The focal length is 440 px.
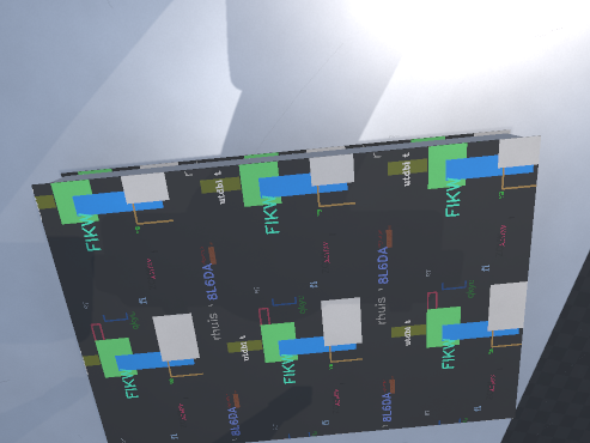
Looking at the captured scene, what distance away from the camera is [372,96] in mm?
213

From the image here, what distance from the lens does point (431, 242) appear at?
205 millimetres

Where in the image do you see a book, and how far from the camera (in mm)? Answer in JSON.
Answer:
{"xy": [298, 289], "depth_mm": 210}

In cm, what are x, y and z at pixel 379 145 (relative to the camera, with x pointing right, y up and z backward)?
(4.1, 3.7, -21.8)

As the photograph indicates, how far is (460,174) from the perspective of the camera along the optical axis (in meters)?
0.196

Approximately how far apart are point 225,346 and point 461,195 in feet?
0.435

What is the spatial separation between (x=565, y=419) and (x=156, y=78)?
1.354 meters

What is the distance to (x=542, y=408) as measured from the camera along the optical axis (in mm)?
1135

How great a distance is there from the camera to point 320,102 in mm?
213

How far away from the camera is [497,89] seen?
0.213m

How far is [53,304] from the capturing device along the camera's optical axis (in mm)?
239

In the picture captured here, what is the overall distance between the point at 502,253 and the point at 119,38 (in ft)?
0.657

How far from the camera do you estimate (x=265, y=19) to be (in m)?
0.202

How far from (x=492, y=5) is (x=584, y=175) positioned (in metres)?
0.096

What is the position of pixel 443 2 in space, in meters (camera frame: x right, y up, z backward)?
(0.066, 0.097, -0.202)
